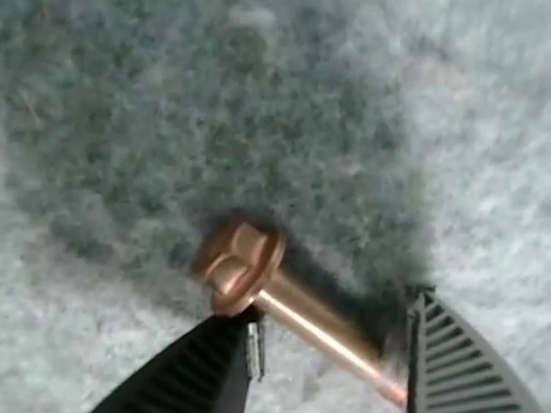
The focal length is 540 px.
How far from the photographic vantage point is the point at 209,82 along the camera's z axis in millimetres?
103

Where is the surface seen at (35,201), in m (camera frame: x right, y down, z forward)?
(-0.047, -0.001, 0.107)

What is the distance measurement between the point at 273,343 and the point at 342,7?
0.07m

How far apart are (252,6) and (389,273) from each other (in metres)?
0.06

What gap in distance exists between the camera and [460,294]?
4.53 inches

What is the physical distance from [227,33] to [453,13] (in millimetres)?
42

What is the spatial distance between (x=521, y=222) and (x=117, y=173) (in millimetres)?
82

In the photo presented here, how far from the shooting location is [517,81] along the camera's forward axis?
0.344 ft

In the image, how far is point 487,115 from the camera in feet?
0.35

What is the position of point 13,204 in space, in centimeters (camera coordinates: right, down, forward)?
(-5.1, 0.0, 10.7)

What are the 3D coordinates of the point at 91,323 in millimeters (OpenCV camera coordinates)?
(-39, 25, 113)

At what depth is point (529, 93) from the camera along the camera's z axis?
105 millimetres

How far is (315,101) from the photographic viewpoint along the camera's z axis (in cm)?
10.4

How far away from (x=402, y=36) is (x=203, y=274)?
0.06 meters

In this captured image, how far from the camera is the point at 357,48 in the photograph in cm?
10.2

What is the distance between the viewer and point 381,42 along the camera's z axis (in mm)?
102

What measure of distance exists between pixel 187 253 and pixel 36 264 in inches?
1.20

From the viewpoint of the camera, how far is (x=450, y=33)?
0.336 feet
